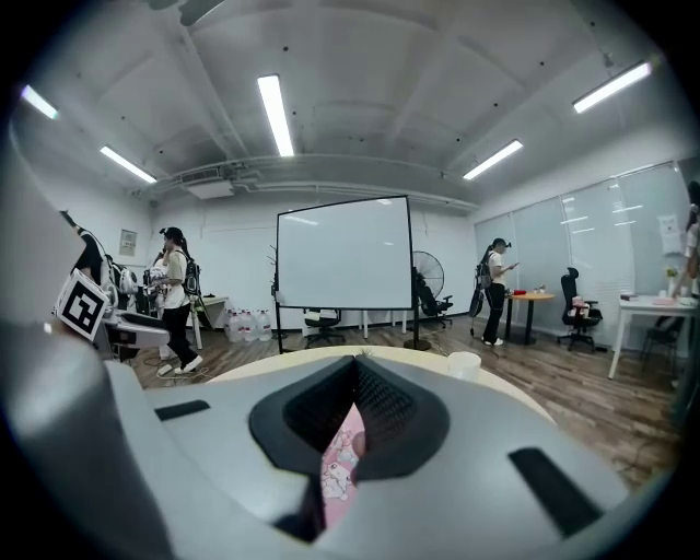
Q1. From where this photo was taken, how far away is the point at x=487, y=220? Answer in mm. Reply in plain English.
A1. From where the picture was taken, the point at x=487, y=220 is about 3196 millimetres away.

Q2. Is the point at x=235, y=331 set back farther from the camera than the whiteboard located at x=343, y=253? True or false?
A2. true

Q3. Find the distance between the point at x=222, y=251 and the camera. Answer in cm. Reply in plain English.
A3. The z-distance from the camera to the point at x=222, y=251 is 284.5 centimetres.

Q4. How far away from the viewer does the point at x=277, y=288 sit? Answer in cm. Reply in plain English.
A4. The point at x=277, y=288 has a depth from the camera of 146.0 centimetres.

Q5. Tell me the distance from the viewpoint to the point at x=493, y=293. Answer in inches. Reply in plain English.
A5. From the lens, the point at x=493, y=293 is about 77.2 inches away.

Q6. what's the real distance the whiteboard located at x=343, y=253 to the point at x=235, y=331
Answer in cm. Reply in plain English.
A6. The actual distance between the whiteboard located at x=343, y=253 and the point at x=235, y=331 is close to 259.7 centimetres.

